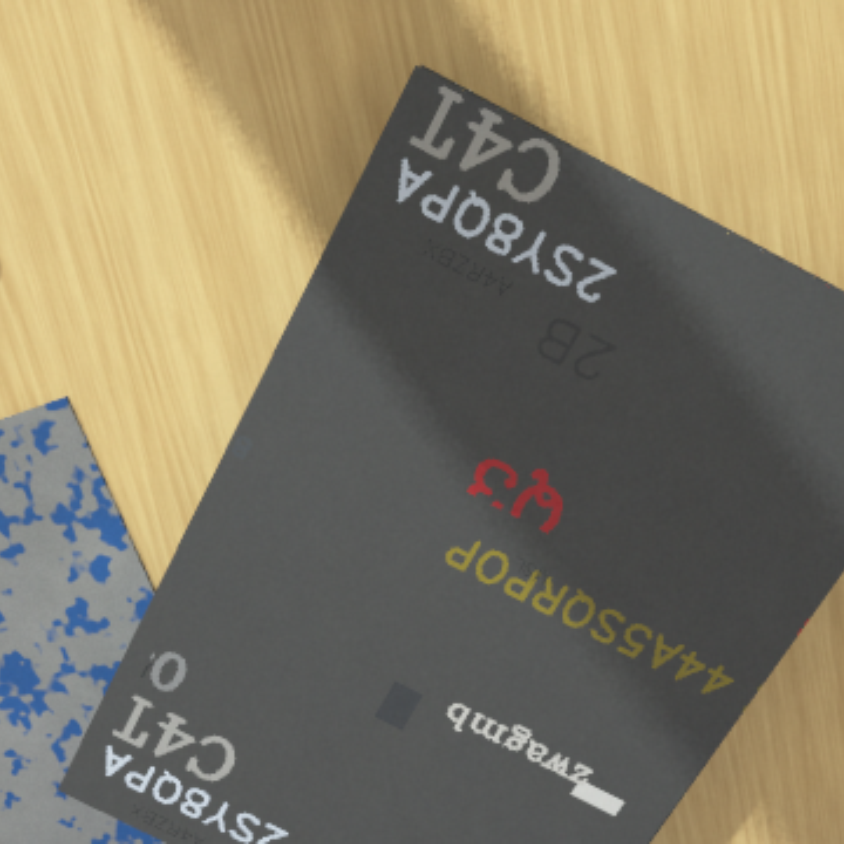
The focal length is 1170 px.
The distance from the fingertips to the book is 188 mm.
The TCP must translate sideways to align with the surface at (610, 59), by 42 mm to the right.
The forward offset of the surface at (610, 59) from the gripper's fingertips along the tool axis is 201 mm.
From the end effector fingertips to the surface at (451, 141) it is 185 mm.
